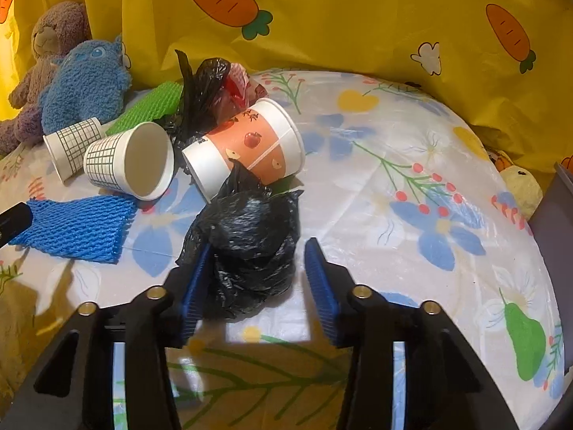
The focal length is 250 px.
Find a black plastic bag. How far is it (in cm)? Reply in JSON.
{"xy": [251, 229], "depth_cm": 11.1}
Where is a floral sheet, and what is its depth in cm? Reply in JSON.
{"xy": [405, 200], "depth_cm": 19.1}
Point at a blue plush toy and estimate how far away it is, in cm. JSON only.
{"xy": [91, 80], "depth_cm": 31.2}
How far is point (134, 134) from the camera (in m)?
0.18
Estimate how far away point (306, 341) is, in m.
0.12
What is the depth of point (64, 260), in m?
0.16
